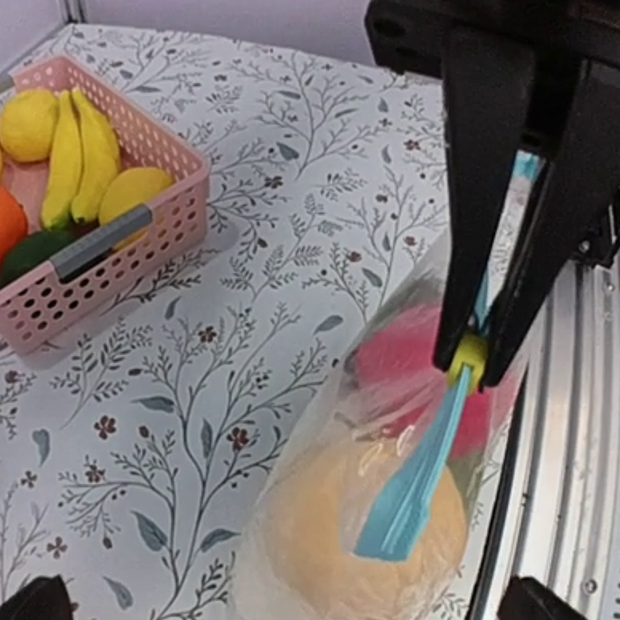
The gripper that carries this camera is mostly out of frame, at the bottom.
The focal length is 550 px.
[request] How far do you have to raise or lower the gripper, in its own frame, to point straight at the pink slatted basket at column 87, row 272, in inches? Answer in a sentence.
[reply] You'd move 1.4 inches down.
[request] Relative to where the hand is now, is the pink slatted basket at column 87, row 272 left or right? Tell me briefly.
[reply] The pink slatted basket at column 87, row 272? left.
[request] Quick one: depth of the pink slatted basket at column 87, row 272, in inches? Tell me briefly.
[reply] 15.1 inches, roughly.
